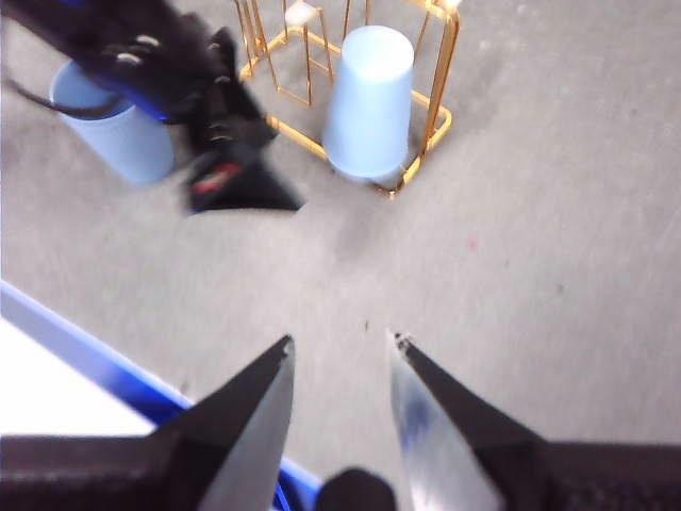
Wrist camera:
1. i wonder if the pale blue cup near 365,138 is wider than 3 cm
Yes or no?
yes
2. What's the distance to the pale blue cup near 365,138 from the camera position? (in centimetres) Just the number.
41.1
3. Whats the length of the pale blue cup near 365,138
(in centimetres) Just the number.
12.9
